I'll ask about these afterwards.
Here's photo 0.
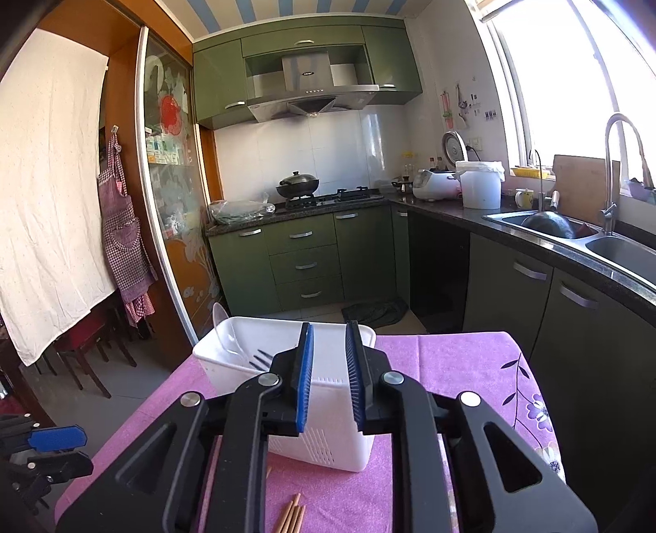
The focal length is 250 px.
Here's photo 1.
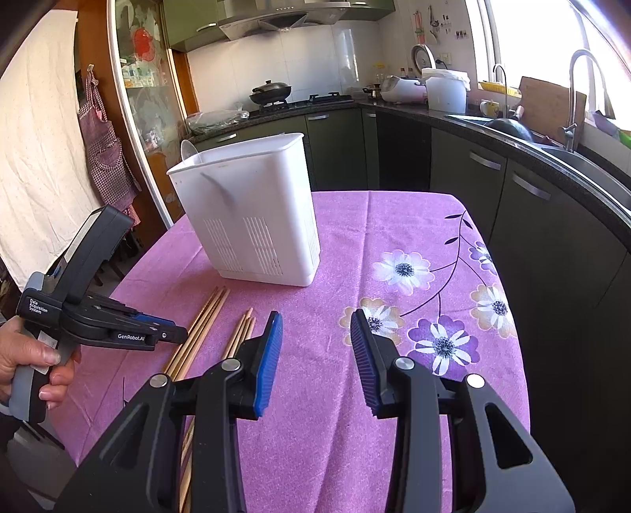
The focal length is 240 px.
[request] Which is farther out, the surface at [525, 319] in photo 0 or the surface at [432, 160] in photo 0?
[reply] the surface at [432, 160] in photo 0
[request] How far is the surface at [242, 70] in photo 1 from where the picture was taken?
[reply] ~1.53 m
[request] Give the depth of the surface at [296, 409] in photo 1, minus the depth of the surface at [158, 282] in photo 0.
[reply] -0.93 m
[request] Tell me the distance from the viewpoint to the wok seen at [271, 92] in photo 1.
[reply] ~1.41 m
